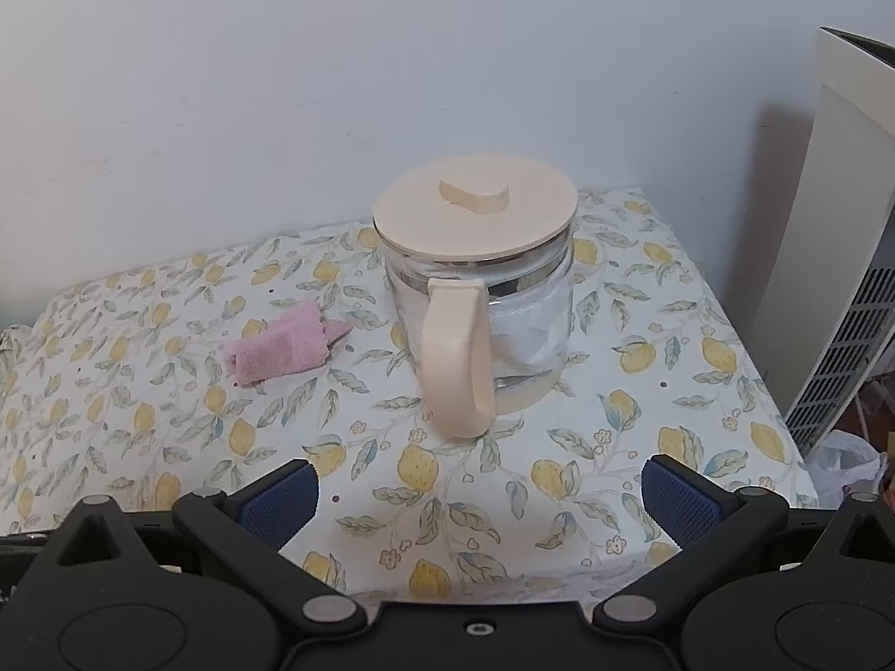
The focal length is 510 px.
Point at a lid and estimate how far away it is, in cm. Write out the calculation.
Position in the image: (484, 206)
Edges: (373, 218), (577, 197)
Apparent size = sqrt((577 - 373)**2 + (218 - 197)**2) = 205 px
True size ~ 14.9 cm
Distance = focal length * true size / apparent size = 510 * 14.9 / 205 = 37.1 cm
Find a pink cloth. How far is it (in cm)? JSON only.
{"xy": [298, 338], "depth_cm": 50.2}
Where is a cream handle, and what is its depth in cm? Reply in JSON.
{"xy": [457, 373], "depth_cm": 32.4}
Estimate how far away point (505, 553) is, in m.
0.349
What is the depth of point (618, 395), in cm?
44.2
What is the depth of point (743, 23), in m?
0.536
